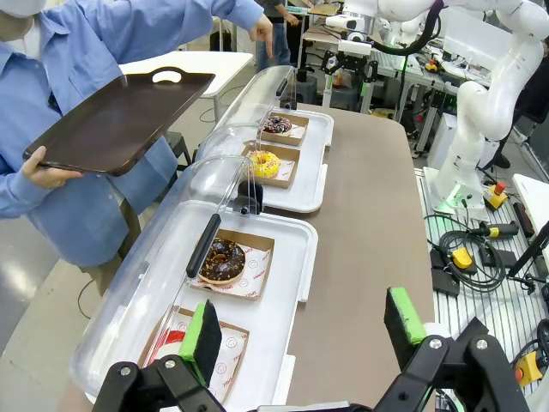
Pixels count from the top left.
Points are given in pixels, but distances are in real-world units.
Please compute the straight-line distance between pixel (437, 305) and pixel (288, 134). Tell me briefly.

About 0.708 metres, straight-line.

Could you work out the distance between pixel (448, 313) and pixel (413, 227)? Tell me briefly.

Approximately 0.276 metres.

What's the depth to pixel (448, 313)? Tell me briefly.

It's about 0.742 metres away.

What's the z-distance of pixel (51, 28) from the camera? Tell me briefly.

It's 0.427 metres away.

